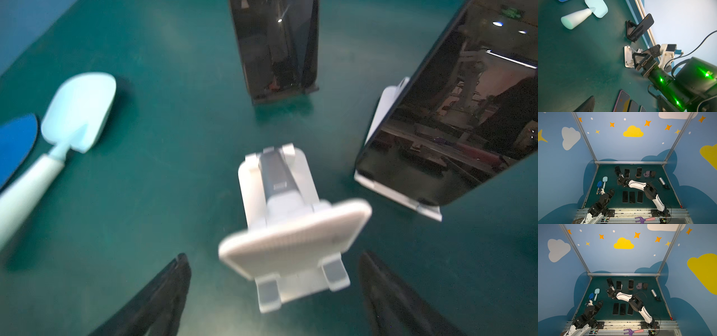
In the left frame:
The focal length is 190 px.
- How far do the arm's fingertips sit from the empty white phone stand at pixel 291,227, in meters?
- 0.035 m, roughly.
